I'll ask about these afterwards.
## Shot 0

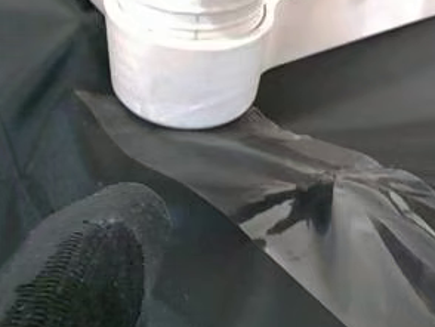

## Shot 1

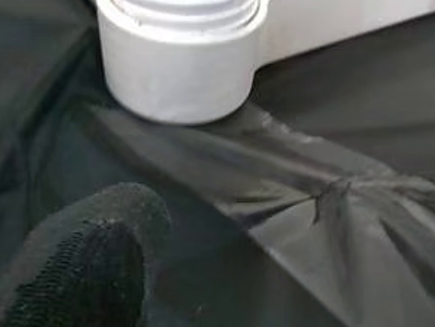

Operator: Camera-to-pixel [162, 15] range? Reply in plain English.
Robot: The depth is 19.8 centimetres.
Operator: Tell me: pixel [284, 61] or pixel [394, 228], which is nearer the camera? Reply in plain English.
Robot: Pixel [394, 228] is closer.
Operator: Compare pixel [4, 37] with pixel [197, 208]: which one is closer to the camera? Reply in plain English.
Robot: Pixel [197, 208] is closest.
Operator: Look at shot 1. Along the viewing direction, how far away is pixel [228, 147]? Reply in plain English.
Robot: Roughly 22.2 centimetres from the viewpoint.
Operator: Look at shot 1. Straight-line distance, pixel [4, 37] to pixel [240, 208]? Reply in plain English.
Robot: About 12.5 centimetres apart.
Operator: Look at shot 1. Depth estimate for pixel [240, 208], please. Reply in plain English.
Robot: That's 20.2 centimetres.
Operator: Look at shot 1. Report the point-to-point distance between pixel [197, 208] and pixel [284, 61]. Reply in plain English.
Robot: My estimate is 9.3 centimetres.
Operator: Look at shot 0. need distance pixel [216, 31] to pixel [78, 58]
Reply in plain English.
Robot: About 7.2 centimetres, straight-line.
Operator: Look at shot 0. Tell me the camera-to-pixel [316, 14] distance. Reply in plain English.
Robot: It's roughly 25.5 centimetres from the lens.
